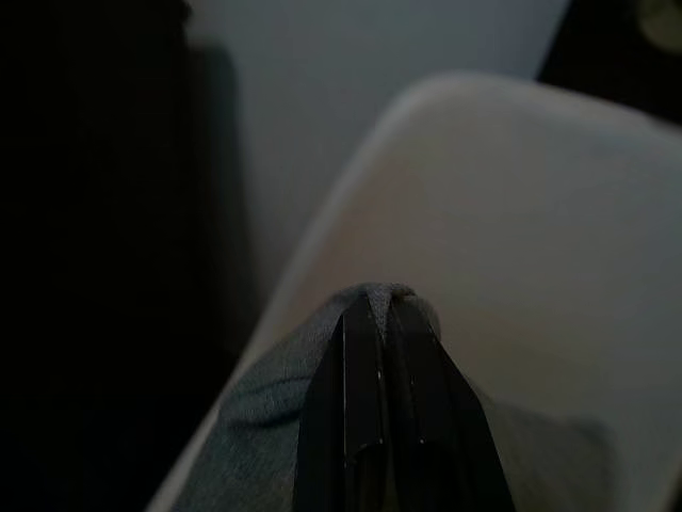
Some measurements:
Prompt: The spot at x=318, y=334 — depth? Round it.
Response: It's about 0.12 m away.

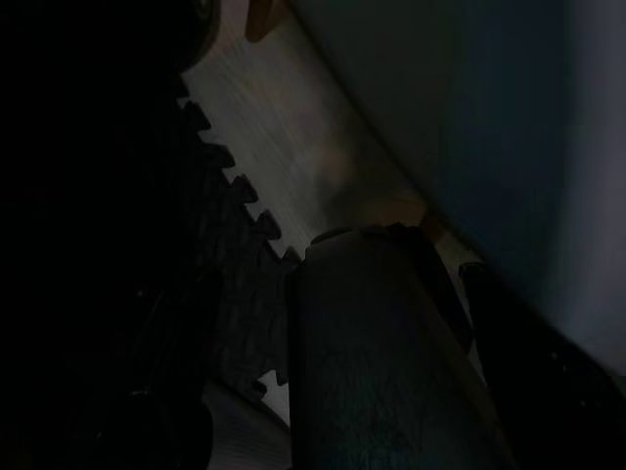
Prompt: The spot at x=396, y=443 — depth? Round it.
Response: It's about 0.07 m away.

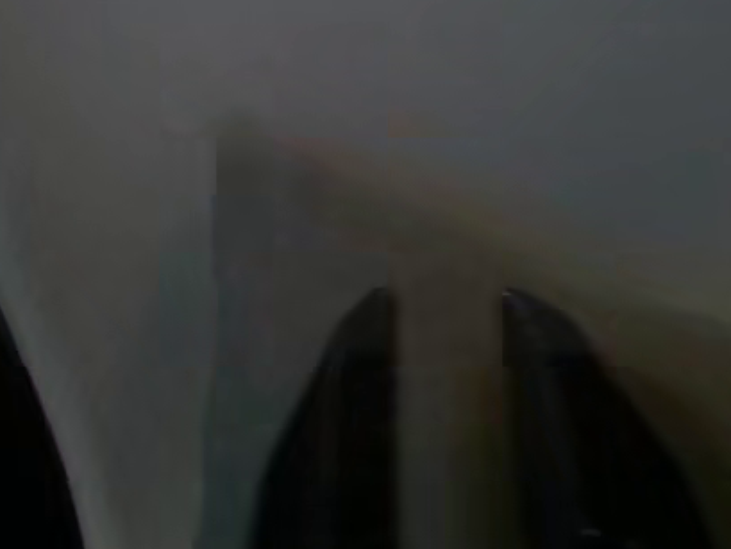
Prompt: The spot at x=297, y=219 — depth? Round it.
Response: It's about 0.17 m away.

